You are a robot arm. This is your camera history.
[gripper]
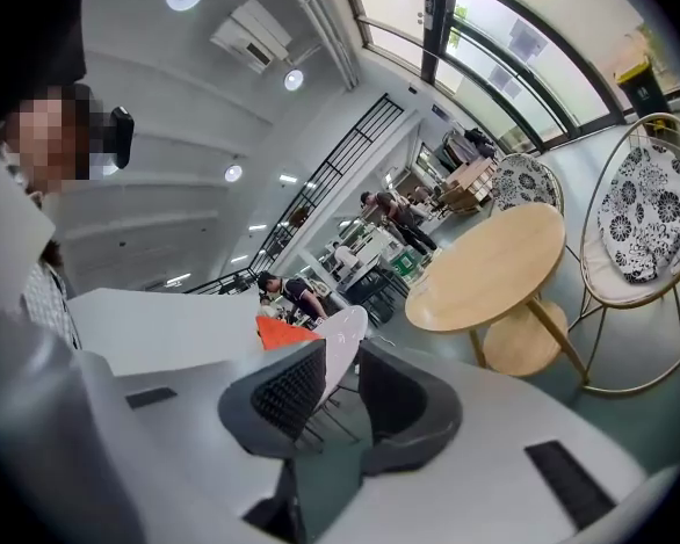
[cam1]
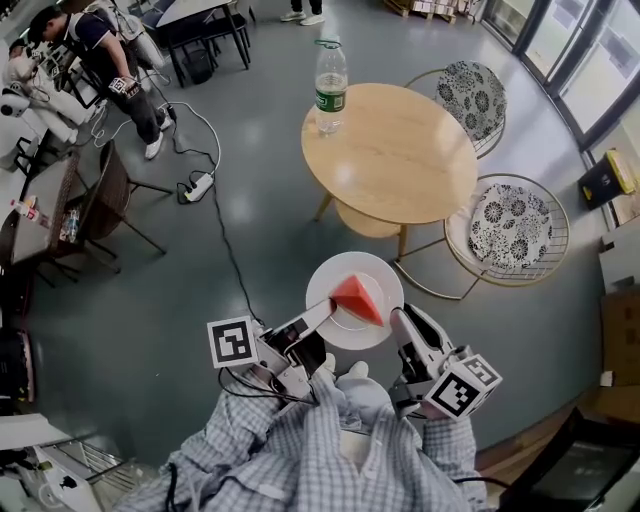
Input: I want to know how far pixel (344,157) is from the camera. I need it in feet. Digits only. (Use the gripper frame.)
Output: 13.2
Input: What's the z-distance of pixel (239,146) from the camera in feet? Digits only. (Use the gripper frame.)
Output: 11.6
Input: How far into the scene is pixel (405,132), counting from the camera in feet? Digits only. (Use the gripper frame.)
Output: 10.7
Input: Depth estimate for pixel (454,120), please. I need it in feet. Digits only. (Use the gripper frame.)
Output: 7.3
